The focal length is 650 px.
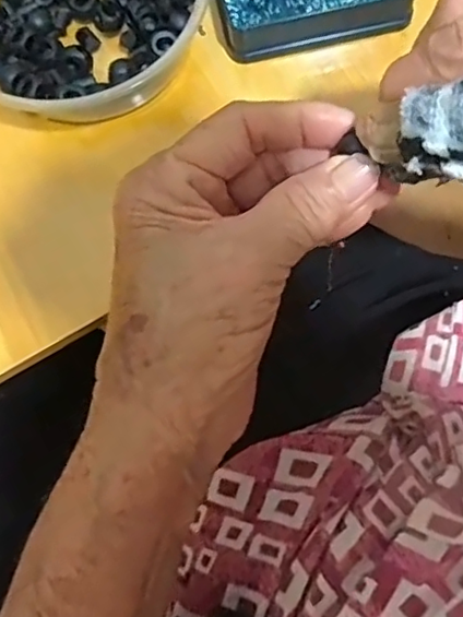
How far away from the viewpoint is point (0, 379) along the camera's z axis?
34.0 centimetres

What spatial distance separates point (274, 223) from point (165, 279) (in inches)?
1.48

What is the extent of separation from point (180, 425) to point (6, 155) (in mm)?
216

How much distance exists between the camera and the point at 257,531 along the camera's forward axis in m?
0.289

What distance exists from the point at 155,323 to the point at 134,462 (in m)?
0.040

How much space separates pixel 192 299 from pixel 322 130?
0.245ft

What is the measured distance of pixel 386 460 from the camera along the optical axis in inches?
11.12

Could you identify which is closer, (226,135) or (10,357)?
(226,135)

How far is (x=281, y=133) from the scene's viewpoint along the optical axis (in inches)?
8.55

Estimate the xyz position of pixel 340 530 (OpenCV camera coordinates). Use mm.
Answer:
(44, 83, 272)

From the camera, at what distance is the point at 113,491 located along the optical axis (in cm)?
20.9

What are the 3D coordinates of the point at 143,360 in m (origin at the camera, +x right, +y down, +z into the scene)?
(-0.025, 0.013, 0.201)

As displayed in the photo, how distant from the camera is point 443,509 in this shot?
0.804 feet

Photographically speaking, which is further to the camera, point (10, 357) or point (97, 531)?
point (10, 357)

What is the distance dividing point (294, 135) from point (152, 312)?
7.6cm

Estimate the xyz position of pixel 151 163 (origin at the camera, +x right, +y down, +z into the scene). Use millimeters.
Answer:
(-26, -49, 215)

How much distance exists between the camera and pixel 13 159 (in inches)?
13.90

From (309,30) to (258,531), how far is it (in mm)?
253

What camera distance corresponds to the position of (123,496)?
0.209 m

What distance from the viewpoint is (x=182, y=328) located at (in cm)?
19.9
